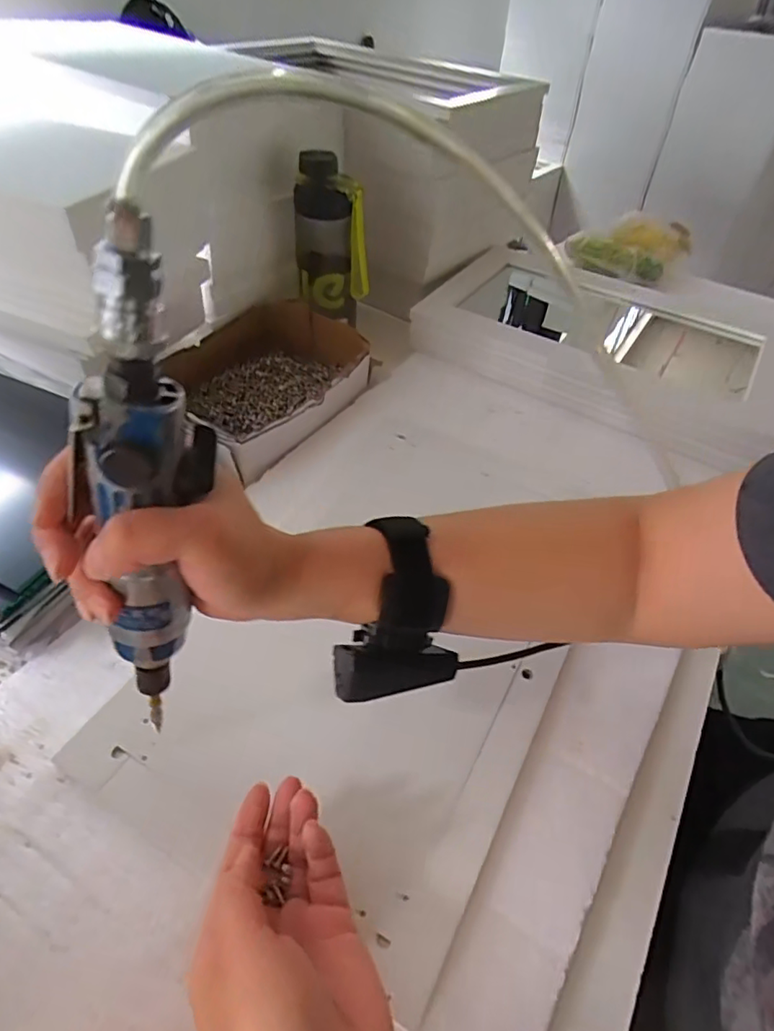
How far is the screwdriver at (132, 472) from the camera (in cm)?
24.3
